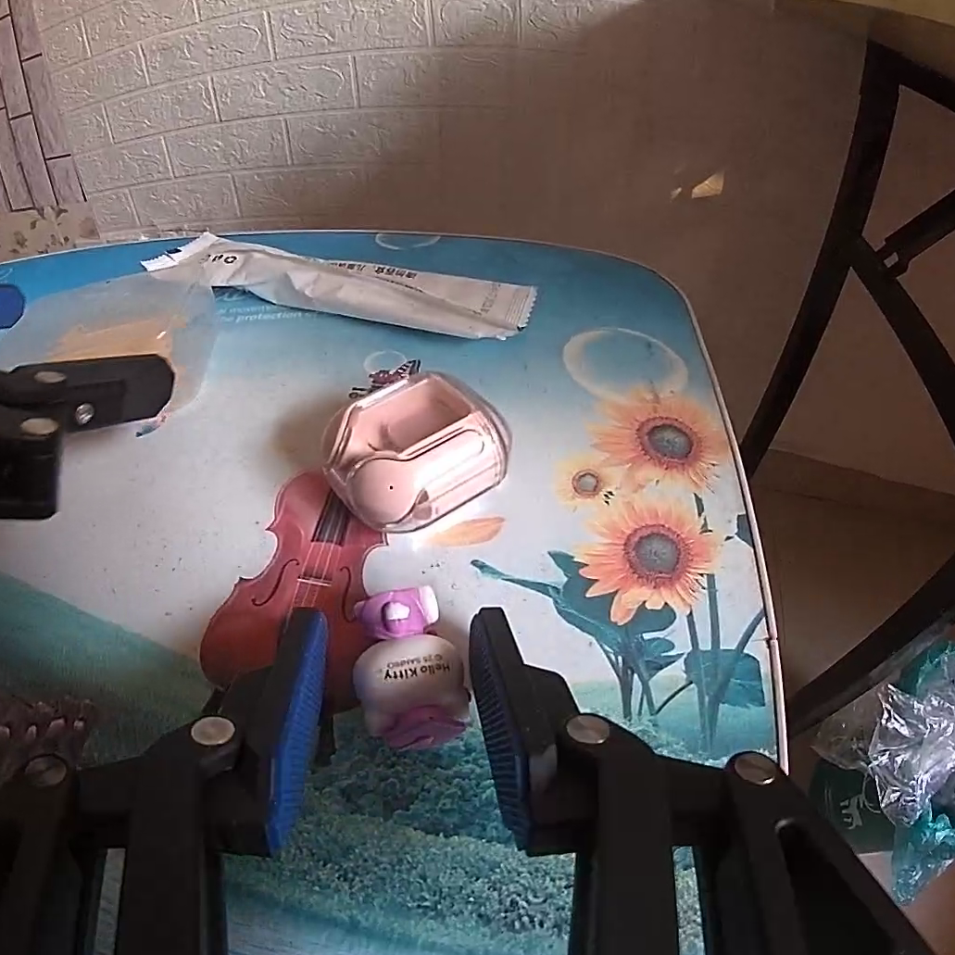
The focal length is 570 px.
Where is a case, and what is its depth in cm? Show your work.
Position in the image: (412, 455)
Edges: (334, 493), (492, 407)
Size in the image = √((492 − 334)² + (493 − 407)²) = 180 px
Physical size ≈ 4.7 cm
Depth = focal length × physical size ÷ size in the image = 570 × 4.7 ÷ 180 = 14.9 cm
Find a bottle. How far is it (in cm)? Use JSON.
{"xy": [408, 677], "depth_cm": 10.6}
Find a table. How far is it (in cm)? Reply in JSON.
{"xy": [648, 904], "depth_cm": 3.9}
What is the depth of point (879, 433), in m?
0.67
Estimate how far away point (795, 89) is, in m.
0.39
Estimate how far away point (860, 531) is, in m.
0.74
